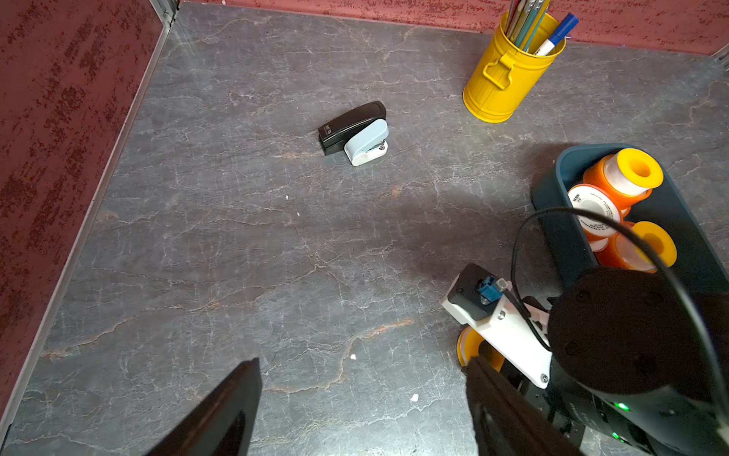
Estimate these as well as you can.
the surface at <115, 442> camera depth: 251 millimeters
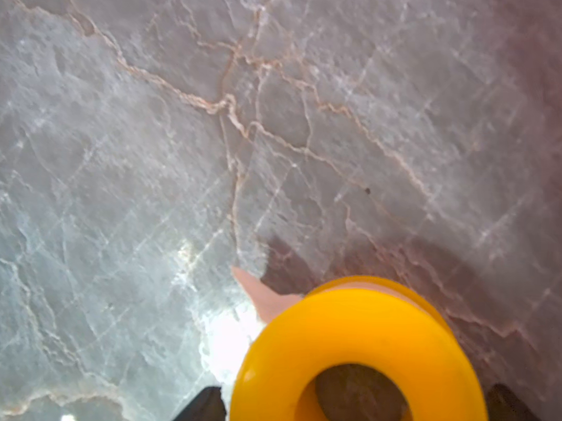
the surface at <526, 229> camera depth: 87 millimeters
